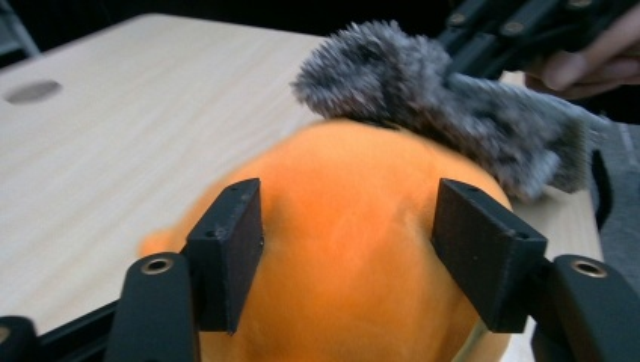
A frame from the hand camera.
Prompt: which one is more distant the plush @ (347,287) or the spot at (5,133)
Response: the spot at (5,133)

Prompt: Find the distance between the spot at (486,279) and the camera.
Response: 7.4 cm

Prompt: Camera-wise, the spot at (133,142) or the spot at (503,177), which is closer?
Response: the spot at (503,177)

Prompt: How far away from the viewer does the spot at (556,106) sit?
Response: 12.5 cm

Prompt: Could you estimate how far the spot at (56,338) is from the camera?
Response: 6.0 cm

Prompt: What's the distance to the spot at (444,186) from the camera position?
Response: 9.3 cm

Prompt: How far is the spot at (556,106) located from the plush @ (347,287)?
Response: 10.8 cm

